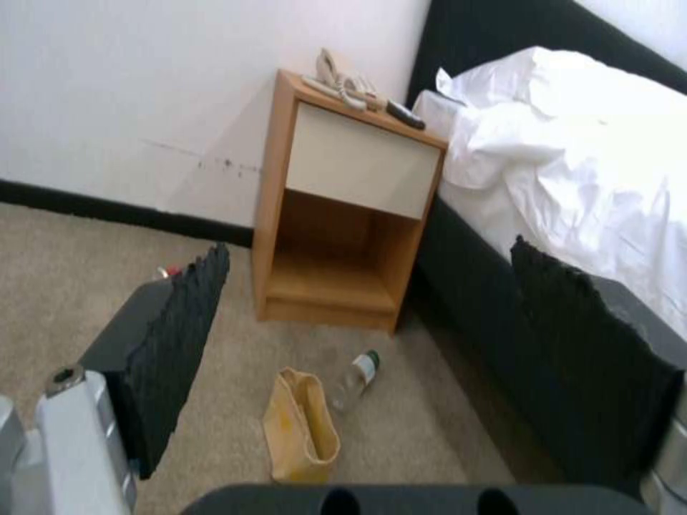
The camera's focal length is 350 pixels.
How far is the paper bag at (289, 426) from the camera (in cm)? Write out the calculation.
True span ≈ 13.6 cm
Opposite edges: (264, 431), (332, 420)
Span in pixels = sqrt((332 - 264)^2 + (431 - 420)^2) = 69 px
Distance from the camera = focal length * true span / span in pixels = 350 * 13.6 / 69 = 69.0 cm
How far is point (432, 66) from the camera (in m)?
1.089
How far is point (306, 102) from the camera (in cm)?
72.7
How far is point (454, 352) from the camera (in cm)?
107.6
